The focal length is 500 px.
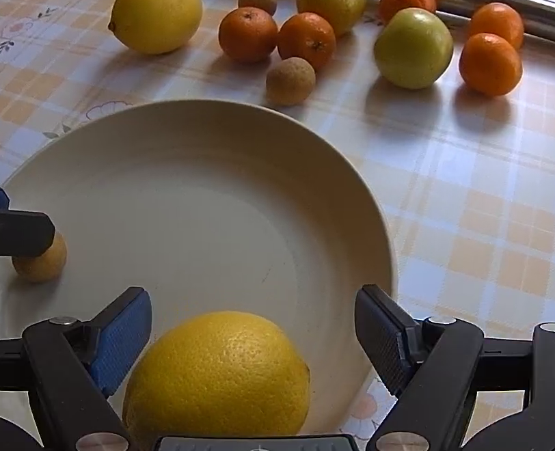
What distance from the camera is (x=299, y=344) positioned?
0.206m

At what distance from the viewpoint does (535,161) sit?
252 millimetres

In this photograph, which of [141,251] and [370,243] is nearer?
[370,243]

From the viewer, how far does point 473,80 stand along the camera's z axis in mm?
274

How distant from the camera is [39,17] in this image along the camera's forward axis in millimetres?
380

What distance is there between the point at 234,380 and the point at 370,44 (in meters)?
0.264

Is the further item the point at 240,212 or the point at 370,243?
the point at 240,212

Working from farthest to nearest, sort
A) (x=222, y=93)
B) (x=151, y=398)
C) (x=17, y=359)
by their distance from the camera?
(x=222, y=93) → (x=151, y=398) → (x=17, y=359)

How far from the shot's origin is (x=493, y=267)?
221 mm

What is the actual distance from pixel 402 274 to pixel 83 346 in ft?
0.523

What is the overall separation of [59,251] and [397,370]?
18.0 cm

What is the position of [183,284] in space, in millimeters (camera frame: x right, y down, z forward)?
(-42, 27, 225)

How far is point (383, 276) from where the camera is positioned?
0.197 meters

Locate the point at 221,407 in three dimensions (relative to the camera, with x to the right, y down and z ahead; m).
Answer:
(-0.013, 0.043, 0.113)

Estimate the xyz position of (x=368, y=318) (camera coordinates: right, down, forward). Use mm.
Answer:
(22, 22, 119)

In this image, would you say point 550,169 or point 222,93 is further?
point 222,93

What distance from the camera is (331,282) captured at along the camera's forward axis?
219 millimetres

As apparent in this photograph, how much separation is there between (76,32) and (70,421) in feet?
1.203

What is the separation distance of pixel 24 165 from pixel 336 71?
0.191 m

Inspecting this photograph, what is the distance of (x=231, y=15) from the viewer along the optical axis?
29.7cm

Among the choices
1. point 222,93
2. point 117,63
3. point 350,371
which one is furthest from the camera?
point 117,63

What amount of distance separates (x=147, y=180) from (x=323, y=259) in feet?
0.332

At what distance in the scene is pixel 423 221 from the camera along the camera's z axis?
238 millimetres
